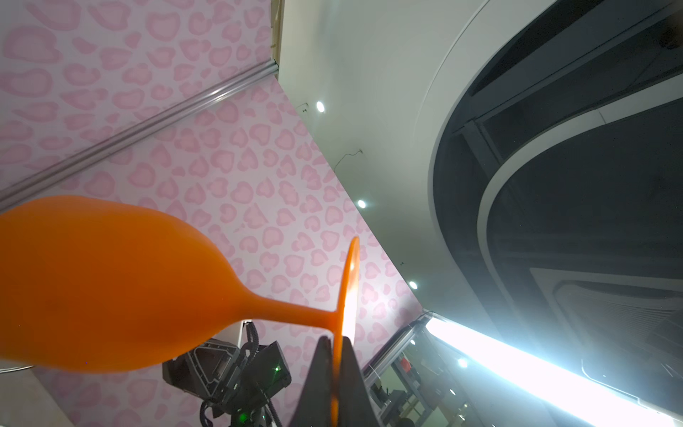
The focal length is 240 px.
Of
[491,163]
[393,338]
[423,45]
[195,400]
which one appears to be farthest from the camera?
[491,163]

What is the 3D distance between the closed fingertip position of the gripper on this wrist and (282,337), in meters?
0.79

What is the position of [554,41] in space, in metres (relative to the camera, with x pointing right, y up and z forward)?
(1.332, 0.964, 1.426)

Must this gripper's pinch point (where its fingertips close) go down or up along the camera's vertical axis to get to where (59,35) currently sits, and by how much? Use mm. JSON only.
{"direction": "up", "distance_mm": 346}

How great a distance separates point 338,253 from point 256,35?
69.7cm

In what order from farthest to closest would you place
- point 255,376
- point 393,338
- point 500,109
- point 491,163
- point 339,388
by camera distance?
point 491,163 > point 500,109 > point 393,338 > point 255,376 > point 339,388

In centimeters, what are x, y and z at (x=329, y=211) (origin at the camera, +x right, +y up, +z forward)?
(-1.0, 0.7, 88.6)

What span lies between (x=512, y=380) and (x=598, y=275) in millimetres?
1586

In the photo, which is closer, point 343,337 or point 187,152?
point 343,337

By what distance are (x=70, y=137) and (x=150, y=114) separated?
0.18 metres

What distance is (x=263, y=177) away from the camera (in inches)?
32.43

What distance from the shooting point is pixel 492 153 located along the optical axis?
2017 millimetres

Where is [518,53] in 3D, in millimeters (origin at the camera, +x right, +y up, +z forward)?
(1252, 1007, 1604)

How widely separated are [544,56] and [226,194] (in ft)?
6.64

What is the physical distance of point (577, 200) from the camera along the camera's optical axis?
1768 millimetres

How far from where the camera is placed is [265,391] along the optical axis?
424 mm

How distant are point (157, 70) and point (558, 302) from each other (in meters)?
2.70

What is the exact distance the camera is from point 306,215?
2.818 ft

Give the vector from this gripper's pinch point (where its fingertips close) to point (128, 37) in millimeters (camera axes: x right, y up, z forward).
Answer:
(-422, 393, 400)

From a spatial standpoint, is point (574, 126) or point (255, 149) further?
point (574, 126)

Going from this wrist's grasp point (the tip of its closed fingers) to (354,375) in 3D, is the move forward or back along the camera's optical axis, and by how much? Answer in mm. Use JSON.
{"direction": "back", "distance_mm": 23}

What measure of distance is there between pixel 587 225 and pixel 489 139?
0.88 metres

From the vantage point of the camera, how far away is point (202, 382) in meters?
0.32

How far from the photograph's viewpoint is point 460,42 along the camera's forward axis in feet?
4.51

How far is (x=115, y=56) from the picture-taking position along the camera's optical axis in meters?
0.51

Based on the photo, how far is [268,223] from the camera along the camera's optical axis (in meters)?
0.82
